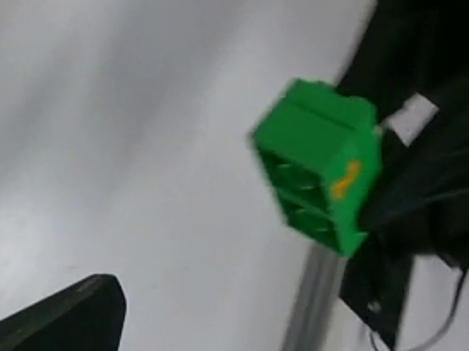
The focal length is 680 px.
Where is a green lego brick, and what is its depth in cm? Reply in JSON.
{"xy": [317, 141], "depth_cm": 22.1}
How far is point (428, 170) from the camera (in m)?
0.257
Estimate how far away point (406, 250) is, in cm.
63.7
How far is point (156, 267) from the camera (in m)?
0.424
